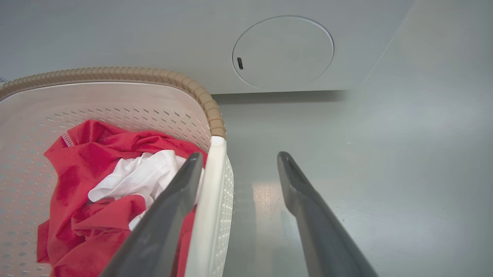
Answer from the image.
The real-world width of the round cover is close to 11.2 cm.
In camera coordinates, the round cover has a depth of 21.2 cm.
